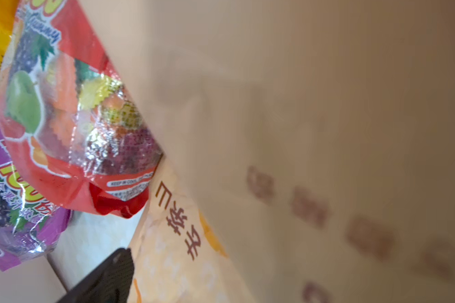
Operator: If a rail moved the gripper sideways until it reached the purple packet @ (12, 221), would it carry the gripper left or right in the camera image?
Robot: left
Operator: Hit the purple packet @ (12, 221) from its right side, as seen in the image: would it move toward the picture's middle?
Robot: no
